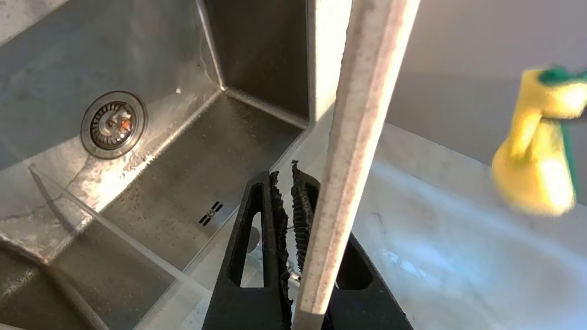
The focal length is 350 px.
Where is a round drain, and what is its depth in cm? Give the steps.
Location: (113, 122)
Edges: (87, 150), (138, 99)
Size in the image = sqrt((138 - 87)^2 + (150 - 99)^2) = 72 px
Real size ≈ 11.6 cm
Depth = focal length * real size / size in the image = 350 * 11.6 / 72 = 56.4 cm
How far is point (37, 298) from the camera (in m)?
0.49
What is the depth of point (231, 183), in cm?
61.6
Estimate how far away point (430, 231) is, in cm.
62.4
